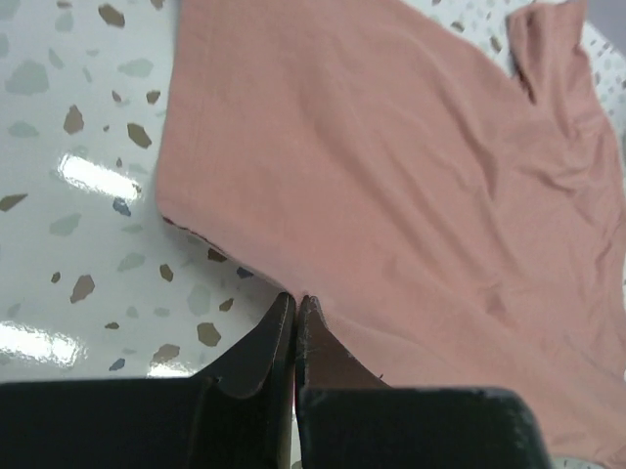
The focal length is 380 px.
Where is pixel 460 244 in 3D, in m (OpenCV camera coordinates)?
(0.152, 0.008, 0.411)

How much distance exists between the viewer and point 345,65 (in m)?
0.368

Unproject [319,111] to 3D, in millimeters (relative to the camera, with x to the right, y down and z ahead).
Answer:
(0, -117, 352)

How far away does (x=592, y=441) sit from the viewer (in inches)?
18.76

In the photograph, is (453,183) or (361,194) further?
(453,183)

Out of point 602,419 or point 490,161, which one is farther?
point 602,419

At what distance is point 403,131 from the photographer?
39.3 centimetres

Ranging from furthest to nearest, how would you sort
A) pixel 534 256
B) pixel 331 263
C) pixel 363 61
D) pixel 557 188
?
pixel 557 188, pixel 534 256, pixel 363 61, pixel 331 263

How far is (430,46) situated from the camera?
41.7 cm

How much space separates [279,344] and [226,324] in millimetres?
224

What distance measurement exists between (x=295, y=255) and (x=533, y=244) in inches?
12.35

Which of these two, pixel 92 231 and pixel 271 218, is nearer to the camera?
pixel 92 231

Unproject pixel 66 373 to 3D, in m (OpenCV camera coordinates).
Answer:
(-0.172, 0.092, 0.255)

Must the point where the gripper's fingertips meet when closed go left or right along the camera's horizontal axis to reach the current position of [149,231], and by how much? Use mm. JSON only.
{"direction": "left", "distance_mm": 119}

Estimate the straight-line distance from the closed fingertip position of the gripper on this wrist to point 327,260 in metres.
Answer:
0.197

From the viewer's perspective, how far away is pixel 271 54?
1.102 feet

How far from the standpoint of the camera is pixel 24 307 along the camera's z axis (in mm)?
248

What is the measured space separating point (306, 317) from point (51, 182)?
24.0 centimetres

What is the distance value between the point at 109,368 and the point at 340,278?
0.194 metres

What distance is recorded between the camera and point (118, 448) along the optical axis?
2.9 cm

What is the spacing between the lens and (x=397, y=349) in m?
0.356

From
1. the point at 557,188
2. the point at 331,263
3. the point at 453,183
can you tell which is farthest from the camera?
the point at 557,188

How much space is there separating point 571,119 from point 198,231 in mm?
514

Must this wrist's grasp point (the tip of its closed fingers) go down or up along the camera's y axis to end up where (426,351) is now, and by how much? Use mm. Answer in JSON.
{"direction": "down", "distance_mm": 88}

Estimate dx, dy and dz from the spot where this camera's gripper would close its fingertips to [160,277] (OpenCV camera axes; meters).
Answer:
(-0.111, 0.006, 0.137)

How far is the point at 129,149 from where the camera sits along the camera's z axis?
282mm

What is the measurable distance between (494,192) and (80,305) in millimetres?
421
